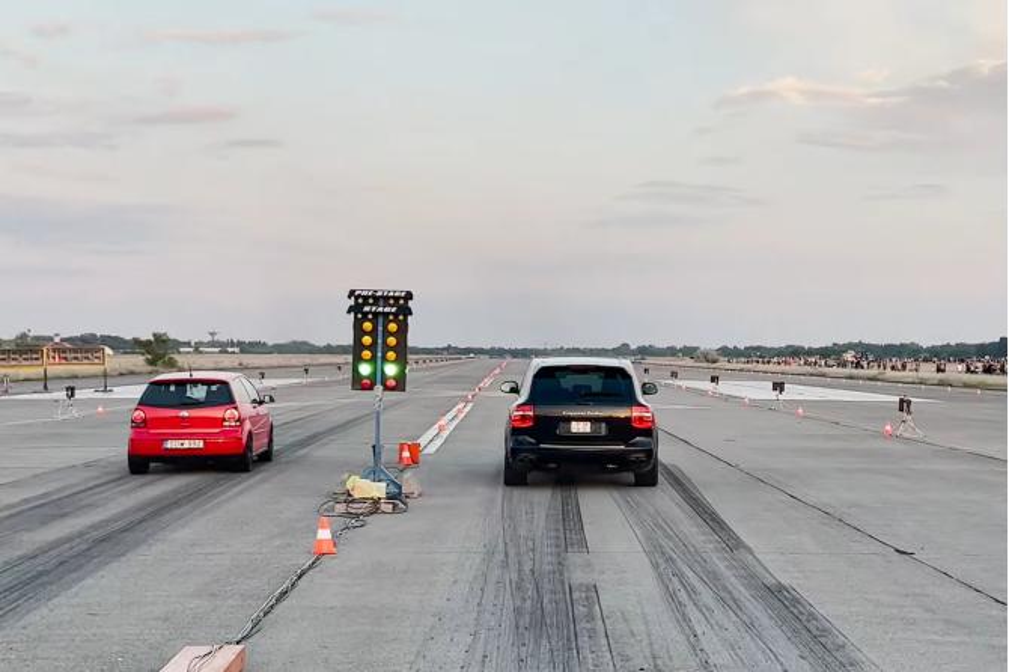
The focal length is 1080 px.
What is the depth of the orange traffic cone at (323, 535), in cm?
984.4
